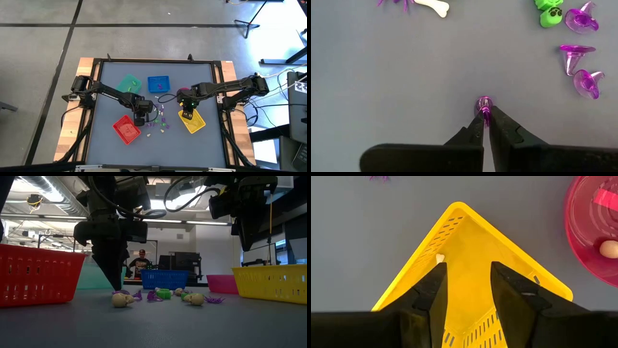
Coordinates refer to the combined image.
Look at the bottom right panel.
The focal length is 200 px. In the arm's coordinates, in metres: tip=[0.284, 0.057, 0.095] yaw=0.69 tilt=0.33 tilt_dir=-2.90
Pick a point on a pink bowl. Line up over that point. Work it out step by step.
Pink bowl: at (605, 236)
Going straight down, the gripper lands at: (488, 239)
Offset right in the image ≈ 0.101 m
Offset up in the image ≈ 0.008 m
Image right, in the arm's axes = (cos(yaw), sin(yaw)) = (cos(0.69), sin(0.69)) = (0.771, 0.637)
Image up, in the arm's axes = (-sin(yaw), cos(yaw)) = (-0.637, 0.771)
Move = offset right × image right + offset up × image up = 0.101 × (0.771, 0.637) + 0.008 × (-0.637, 0.771) = (0.073, 0.071) m
Goal = tip + move = (0.284, 0.057) + (0.073, 0.071) = (0.357, 0.128) m
Length of the move = √(0.073² + 0.071²) = 0.102 m
Lined up already (within 0.02 m)? 0.102 ≥ 0.02, so no
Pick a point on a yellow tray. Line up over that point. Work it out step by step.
Yellow tray: at (468, 259)
Going straight down, the gripper lands at: (488, 239)
Offset right in the image ≈ -0.020 m
Offset up in the image ≈ -0.024 m
Image right, in the arm's axes = (cos(yaw), sin(yaw)) = (cos(0.69), sin(0.69)) = (0.771, 0.637)
Image up, in the arm's axes = (-sin(yaw), cos(yaw)) = (-0.637, 0.771)
Move = offset right × image right + offset up × image up = -0.020 × (0.771, 0.637) + (-0.024) × (-0.637, 0.771) = (0.000, -0.031) m
Goal = tip + move = (0.284, 0.057) + (0.000, -0.031) = (0.284, 0.026) m
Length of the move = √(0.000² + (-0.031)²) = 0.031 m
Lined up already (within 0.02 m)? 0.031 ≥ 0.02, so no
